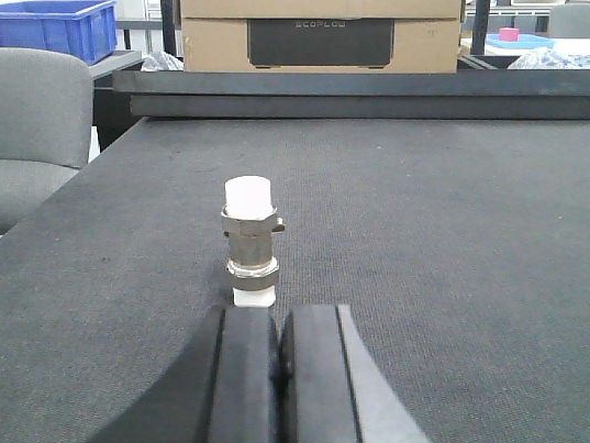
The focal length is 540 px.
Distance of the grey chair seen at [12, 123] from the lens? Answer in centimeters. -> 111.5 centimeters
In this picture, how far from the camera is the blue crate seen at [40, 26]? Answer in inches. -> 54.2 inches
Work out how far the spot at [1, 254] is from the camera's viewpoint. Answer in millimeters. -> 477 millimeters
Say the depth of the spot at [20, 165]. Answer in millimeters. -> 1131 millimeters
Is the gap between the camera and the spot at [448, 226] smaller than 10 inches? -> no
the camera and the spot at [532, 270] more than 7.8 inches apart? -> yes
